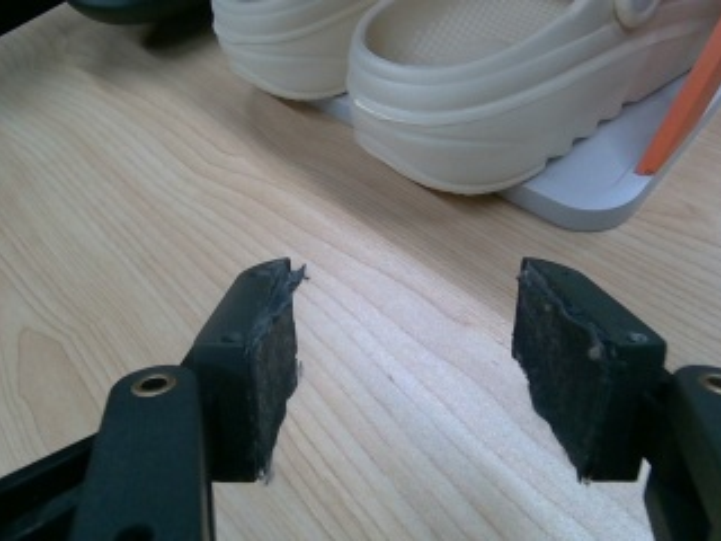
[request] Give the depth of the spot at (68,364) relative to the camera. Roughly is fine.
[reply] It's about 20 cm away.
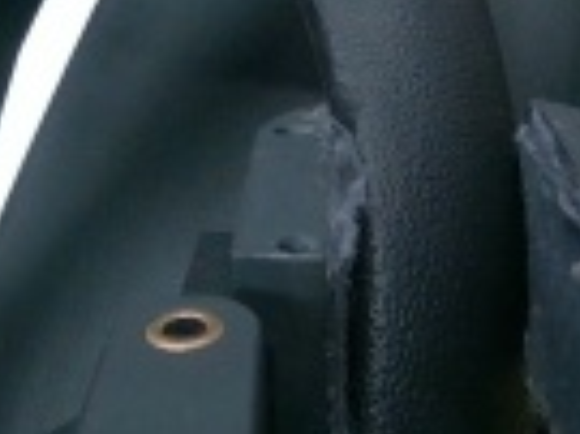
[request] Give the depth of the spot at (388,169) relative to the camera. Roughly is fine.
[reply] It's about 9 cm away.
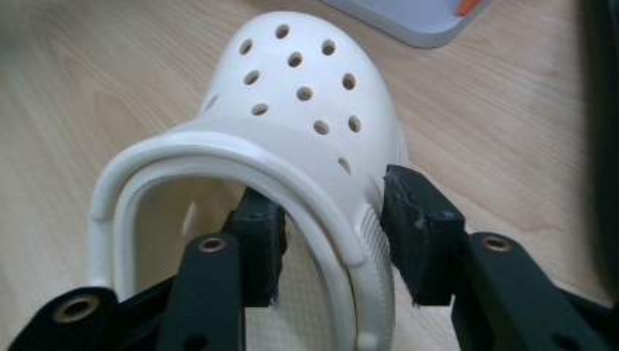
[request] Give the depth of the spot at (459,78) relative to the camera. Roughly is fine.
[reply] It's about 21 cm away.
